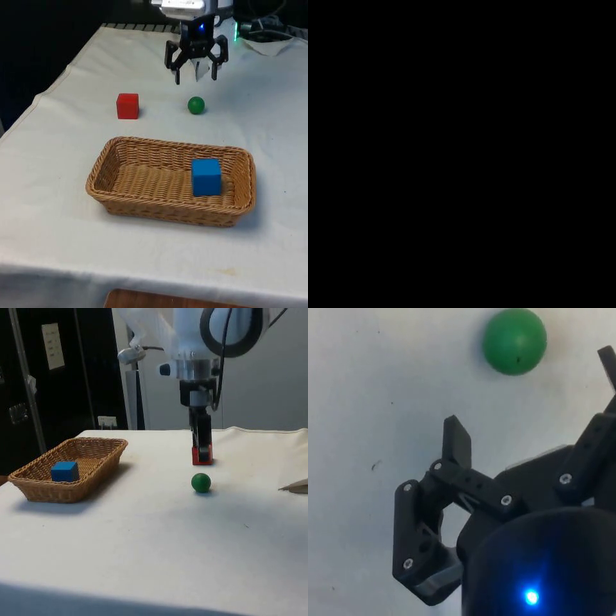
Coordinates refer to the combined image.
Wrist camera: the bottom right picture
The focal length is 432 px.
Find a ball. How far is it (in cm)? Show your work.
Position in the image: (515, 342)
Edges: (481, 340), (546, 340)
Apparent span = 546 - 481 = 65 px
Actual span: about 4.3 cm
Distance from the camera = focal length * actual span / apparent span = 432 * 4.3 / 65 = 28.6 cm
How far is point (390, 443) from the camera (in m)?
0.38
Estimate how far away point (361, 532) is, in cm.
45.8
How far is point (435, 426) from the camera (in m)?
0.37
